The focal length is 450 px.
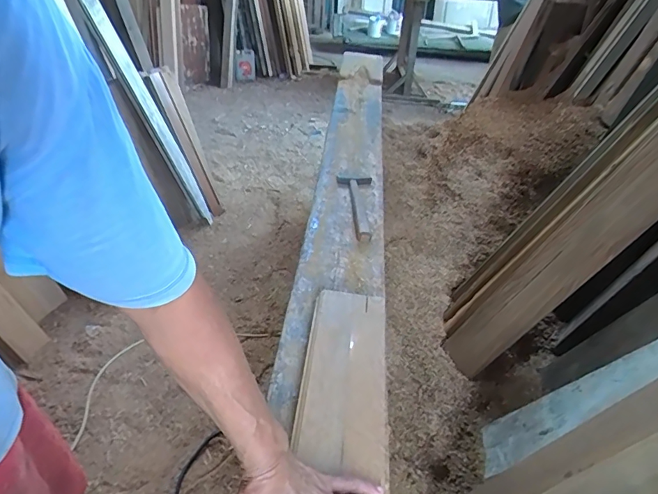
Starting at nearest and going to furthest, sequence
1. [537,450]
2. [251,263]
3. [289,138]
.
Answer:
[537,450] → [251,263] → [289,138]

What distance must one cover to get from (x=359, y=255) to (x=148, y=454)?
0.804m

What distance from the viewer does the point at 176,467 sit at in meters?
1.171

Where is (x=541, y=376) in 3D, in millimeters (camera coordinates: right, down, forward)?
(537, 326, 1131)

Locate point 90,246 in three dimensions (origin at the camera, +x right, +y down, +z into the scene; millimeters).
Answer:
(-167, 0, 313)

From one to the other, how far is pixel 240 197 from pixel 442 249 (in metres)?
1.180

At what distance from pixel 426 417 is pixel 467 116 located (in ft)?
3.510

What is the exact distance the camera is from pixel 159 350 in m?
0.422

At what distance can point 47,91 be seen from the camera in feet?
0.779

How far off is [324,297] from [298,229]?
125.2cm

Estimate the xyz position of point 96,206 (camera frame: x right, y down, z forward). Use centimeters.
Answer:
(-15.4, -2.7, 29.8)

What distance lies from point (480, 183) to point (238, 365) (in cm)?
119.8

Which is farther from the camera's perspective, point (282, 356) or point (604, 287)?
point (604, 287)

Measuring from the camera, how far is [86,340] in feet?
4.714

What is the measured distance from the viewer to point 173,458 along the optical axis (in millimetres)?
1188

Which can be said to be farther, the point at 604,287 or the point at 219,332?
the point at 604,287

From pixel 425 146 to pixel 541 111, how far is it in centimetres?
40.5

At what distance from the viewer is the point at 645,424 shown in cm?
63.3

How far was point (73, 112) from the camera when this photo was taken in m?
0.258

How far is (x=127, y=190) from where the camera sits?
12.36 inches

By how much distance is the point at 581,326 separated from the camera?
114.2 centimetres

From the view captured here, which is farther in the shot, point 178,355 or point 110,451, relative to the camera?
point 110,451

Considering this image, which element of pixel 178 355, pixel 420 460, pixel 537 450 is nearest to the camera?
pixel 178 355
